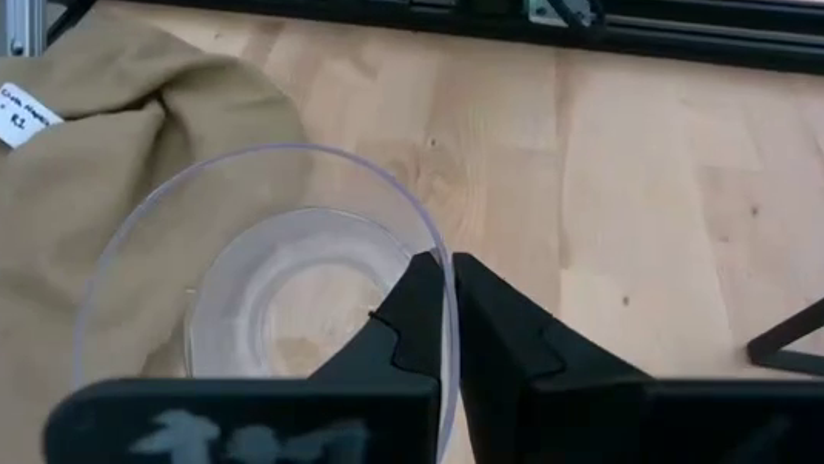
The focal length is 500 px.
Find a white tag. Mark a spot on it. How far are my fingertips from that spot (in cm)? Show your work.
Where the fingertips would meet: pixel (443, 273), depth ≈ 10.9 cm
White tag: pixel (14, 116), depth ≈ 33.5 cm
Forward = object depth - fingertip depth = 33.5 - 10.9 = 22.6 cm
Right of the fingertips ≈ -27.0 cm
Down from the fingertips ≈ -6.8 cm
Total distance = sqrt(forward^2 + right^2 + down^2) = sqrt(22.6^2 + (-27.0)^2 + (-6.8)^2) = 35.9 cm
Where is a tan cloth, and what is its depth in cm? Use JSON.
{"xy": [20, 210], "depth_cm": 28.8}
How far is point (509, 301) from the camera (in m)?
0.080
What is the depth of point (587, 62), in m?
0.405
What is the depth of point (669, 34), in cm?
39.5
